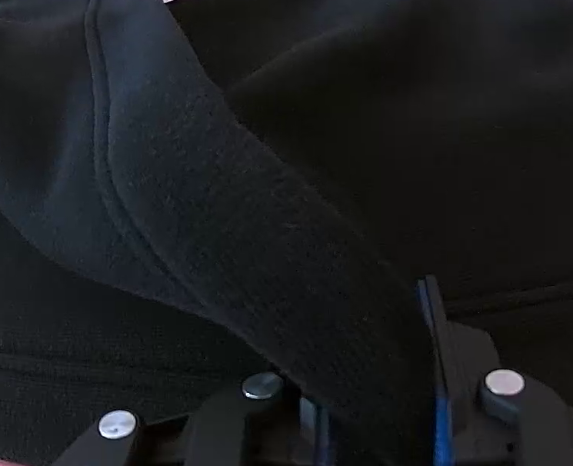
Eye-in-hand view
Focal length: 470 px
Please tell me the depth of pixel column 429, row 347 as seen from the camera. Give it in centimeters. Roughly 9.6 centimeters from the viewpoint.
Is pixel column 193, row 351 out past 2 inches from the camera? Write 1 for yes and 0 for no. 1
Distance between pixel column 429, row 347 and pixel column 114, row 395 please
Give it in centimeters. Looks like 9.0 centimeters.
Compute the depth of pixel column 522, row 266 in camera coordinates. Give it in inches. It's roughly 5.2 inches from the lens.
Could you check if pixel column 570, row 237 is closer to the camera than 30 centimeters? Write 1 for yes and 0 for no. 1
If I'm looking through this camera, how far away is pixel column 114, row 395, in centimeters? It's about 12.7 centimeters away.
